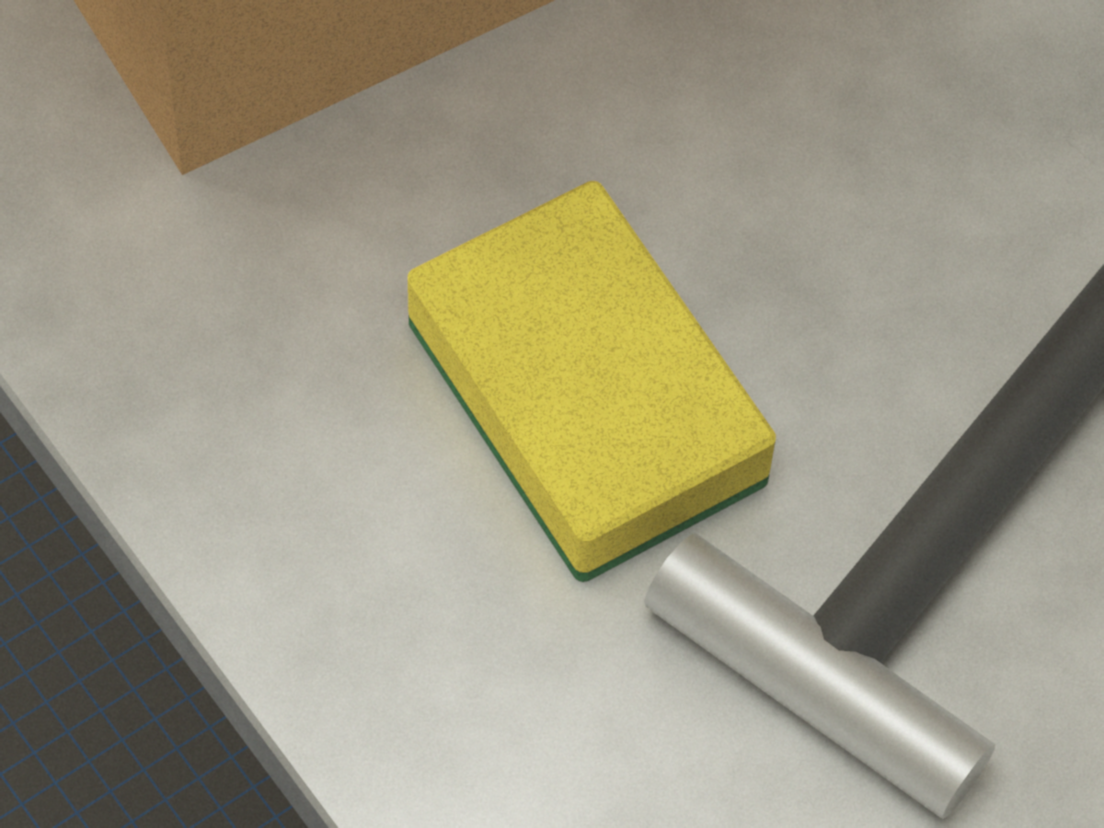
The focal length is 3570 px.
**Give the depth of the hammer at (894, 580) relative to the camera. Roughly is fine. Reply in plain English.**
The camera is 1067mm from the hammer at (894, 580).

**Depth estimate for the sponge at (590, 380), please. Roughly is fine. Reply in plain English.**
1088mm or so.

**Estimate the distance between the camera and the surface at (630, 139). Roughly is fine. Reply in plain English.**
About 1167mm.

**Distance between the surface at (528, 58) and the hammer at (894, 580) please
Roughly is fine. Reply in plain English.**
Close to 230mm.

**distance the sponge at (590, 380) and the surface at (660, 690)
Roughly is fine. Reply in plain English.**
Around 97mm, point to point.

